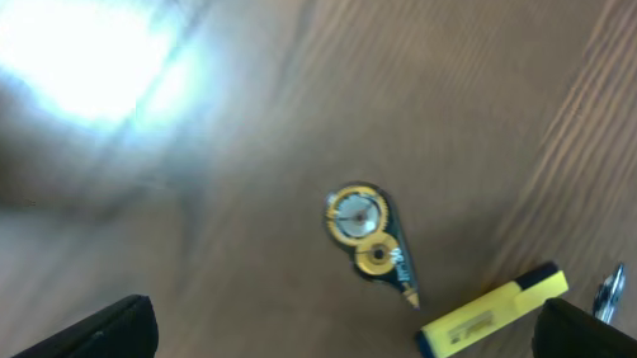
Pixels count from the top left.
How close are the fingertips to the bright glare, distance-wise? 24.6 centimeters
